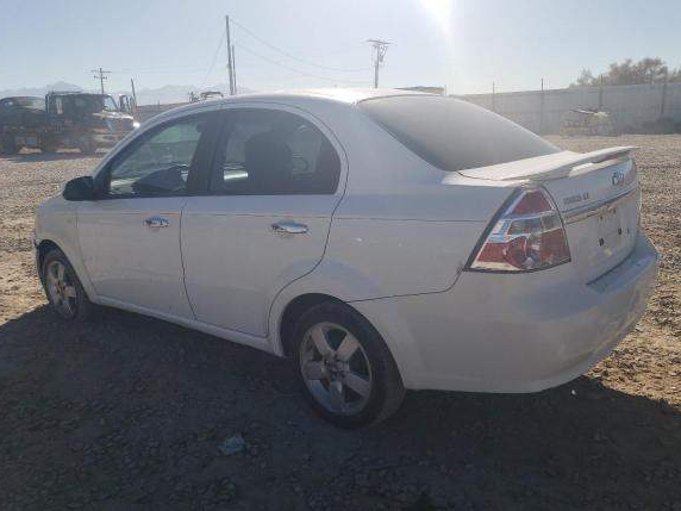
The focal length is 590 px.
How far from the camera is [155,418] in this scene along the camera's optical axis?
3.30 metres

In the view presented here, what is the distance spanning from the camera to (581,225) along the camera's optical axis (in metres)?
2.61

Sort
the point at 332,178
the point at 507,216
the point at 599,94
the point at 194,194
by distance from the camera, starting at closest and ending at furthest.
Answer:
the point at 507,216, the point at 332,178, the point at 194,194, the point at 599,94

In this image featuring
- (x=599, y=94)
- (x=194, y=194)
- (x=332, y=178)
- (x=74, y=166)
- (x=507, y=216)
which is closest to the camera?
(x=507, y=216)

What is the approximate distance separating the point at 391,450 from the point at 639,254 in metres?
1.66

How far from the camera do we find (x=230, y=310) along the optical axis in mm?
3441

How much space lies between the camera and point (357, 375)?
2.99 metres

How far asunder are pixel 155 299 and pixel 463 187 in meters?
2.33

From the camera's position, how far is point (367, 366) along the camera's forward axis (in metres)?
2.94

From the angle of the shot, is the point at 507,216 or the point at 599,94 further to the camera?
the point at 599,94

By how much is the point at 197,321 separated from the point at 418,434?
155 cm

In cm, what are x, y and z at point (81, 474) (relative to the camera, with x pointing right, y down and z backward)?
(-123, 104, -282)

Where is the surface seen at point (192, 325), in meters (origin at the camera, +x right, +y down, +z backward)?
(-0.94, 0.45, -3.78)

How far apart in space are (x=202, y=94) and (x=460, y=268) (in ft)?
89.4

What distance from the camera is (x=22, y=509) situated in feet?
8.49

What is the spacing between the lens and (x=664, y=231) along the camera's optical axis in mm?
6999

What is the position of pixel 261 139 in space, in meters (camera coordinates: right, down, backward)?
(-0.45, -0.65, -3.39)

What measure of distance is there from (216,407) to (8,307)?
2919 mm

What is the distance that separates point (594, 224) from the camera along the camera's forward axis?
2723 millimetres

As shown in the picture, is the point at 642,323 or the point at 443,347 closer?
the point at 443,347

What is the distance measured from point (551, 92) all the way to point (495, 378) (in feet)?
145

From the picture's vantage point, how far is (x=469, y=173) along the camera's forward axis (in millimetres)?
2718
